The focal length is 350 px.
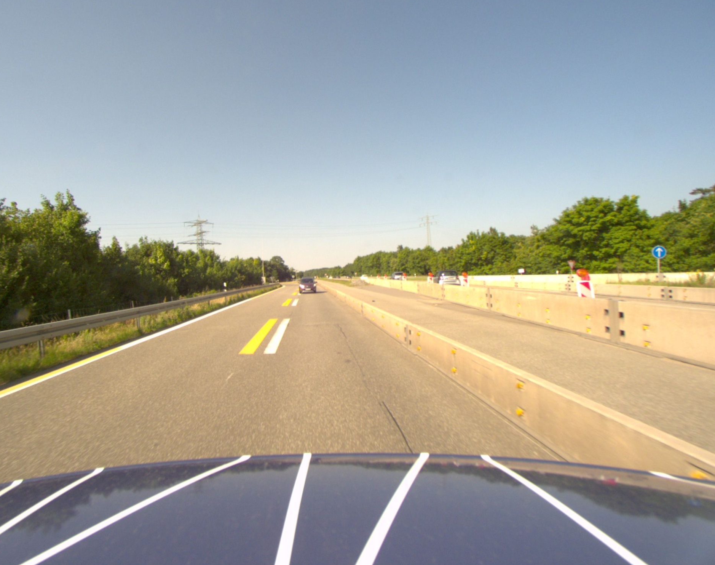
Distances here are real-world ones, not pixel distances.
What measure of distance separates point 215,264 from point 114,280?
73.0ft

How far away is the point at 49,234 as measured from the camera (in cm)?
1244

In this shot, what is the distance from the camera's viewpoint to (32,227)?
12.3 metres

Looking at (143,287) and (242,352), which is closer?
(242,352)

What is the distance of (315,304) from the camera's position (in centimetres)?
2003

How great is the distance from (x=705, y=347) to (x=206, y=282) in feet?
106

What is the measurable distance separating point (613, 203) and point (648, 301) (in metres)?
30.4

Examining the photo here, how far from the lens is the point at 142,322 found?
10.6 metres

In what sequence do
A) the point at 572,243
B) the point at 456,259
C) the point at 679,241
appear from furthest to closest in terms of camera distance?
the point at 456,259 → the point at 572,243 → the point at 679,241

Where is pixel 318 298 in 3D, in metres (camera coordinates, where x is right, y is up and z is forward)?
(-3.08, -1.17, 24.88)

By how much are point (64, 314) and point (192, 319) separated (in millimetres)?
4414

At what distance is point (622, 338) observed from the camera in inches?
288

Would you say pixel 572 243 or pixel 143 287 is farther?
pixel 572 243

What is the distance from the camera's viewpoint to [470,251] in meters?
60.5

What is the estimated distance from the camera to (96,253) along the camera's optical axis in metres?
14.9

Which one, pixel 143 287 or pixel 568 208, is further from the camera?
pixel 568 208

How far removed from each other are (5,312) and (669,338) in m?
15.3

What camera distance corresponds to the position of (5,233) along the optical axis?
10747 millimetres

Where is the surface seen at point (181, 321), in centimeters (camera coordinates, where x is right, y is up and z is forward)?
(-686, -150, 1250)

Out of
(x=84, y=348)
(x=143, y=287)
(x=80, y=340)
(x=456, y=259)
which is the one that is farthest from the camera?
(x=456, y=259)

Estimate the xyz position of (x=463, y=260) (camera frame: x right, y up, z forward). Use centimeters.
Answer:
(1810, 388, 6553)

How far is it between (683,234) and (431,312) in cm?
3594

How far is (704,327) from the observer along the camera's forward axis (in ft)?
18.9
